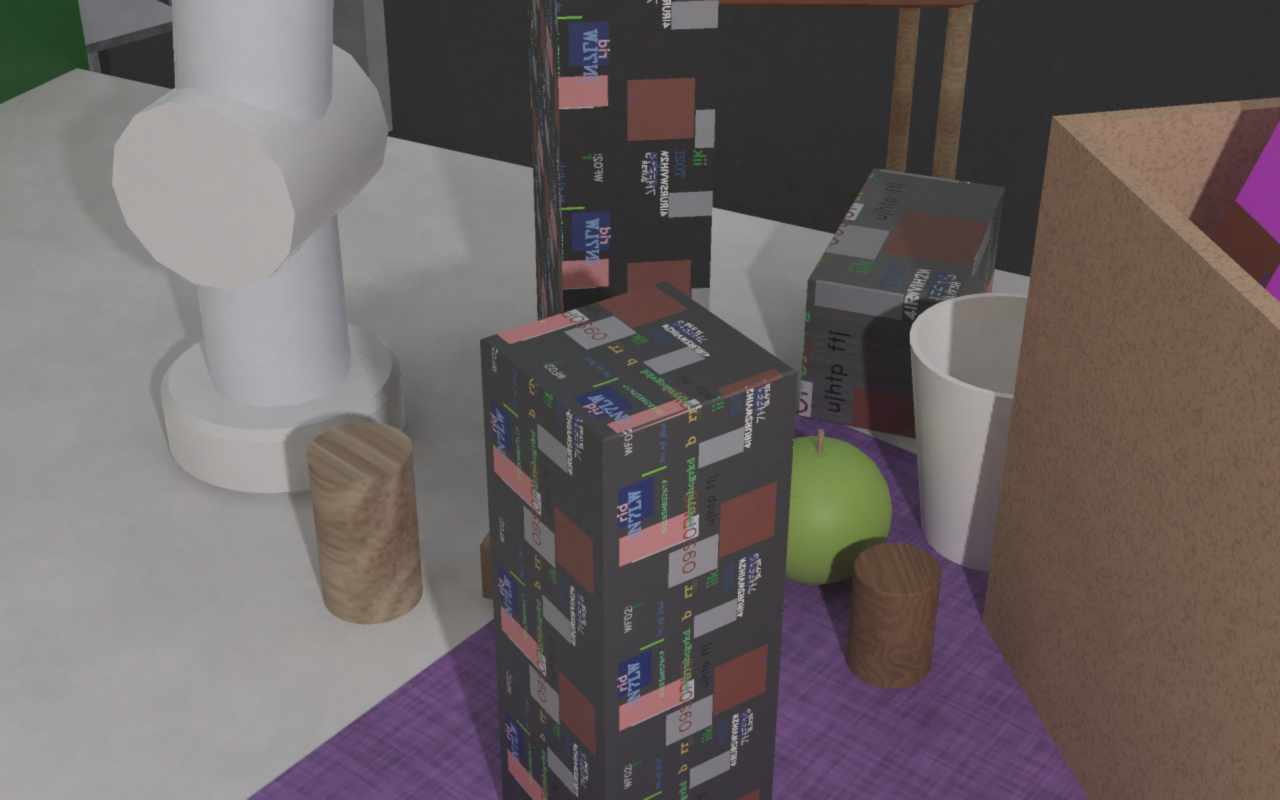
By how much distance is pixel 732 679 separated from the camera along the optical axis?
1.798 ft

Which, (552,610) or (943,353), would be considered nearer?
(552,610)

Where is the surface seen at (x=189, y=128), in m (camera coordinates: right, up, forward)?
(-0.181, 0.109, 0.701)

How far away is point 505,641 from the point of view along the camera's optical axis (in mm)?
569

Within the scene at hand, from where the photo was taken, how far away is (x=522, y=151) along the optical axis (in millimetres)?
2728

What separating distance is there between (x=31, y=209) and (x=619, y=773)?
65.2cm

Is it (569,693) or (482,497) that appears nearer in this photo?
(569,693)

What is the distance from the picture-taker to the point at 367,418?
786mm

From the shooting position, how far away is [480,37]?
315.7 centimetres

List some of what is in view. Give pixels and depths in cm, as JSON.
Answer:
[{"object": "cylinder", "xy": [893, 615], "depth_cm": 65.6}]

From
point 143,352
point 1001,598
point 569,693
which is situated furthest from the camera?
point 143,352

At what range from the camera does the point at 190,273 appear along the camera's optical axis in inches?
29.10

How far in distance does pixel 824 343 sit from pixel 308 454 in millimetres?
257

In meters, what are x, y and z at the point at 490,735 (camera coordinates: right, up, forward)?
(-0.056, -0.125, 0.652)

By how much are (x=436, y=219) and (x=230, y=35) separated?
34.1 centimetres

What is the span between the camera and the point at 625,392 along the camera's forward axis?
490 millimetres

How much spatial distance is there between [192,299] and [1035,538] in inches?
19.61

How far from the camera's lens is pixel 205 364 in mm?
815
